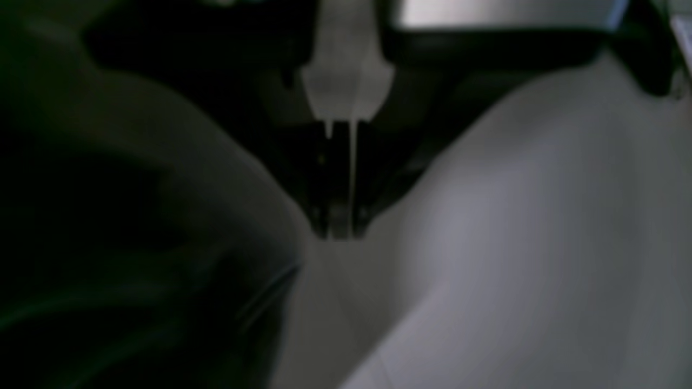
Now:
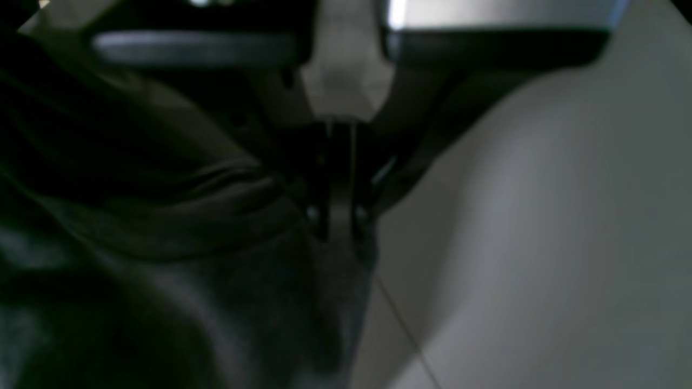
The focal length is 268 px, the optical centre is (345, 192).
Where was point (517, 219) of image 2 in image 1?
[472, 246]
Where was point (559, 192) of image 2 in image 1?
[508, 226]
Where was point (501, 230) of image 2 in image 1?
[458, 256]
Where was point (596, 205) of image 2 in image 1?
[536, 242]
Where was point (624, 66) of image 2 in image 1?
[569, 124]
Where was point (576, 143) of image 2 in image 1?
[524, 184]
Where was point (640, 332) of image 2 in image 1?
[570, 367]
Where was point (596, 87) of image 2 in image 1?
[544, 138]
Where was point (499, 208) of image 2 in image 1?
[458, 234]
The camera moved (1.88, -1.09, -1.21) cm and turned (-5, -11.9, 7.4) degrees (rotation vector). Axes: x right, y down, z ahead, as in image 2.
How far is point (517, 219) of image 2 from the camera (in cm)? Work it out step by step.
In image 1: (472, 246)
Lens distortion: too large to triangulate
Depth by eye ≈ 19.5 cm
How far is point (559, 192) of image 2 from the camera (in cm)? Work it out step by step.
In image 1: (508, 226)
Lens distortion: too large to triangulate
Depth by eye ≈ 19.6 cm
